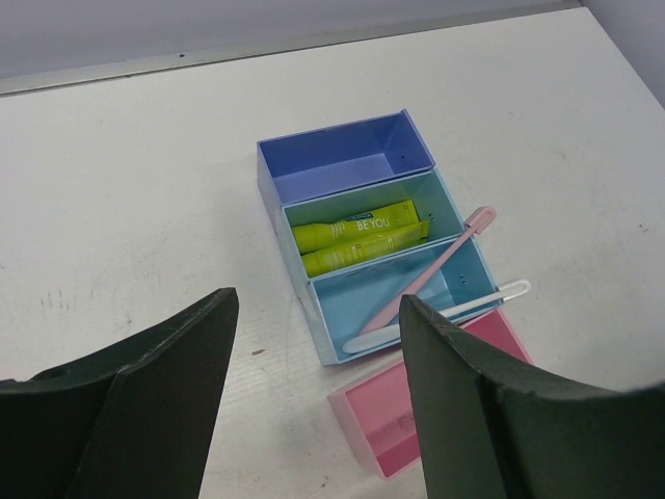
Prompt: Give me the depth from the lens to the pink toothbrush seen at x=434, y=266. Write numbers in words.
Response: three hundred eighty-nine millimetres

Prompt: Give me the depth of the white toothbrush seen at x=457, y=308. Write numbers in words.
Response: three hundred seventy-six millimetres

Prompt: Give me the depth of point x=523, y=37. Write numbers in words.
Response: six hundred thirty-one millimetres

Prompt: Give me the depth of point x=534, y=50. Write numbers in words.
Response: six hundred twenty-six millimetres

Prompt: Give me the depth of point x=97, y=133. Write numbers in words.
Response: four hundred forty-three millimetres

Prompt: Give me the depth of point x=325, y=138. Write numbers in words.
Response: four hundred twenty-eight millimetres

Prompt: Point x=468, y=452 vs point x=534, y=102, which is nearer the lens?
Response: point x=468, y=452

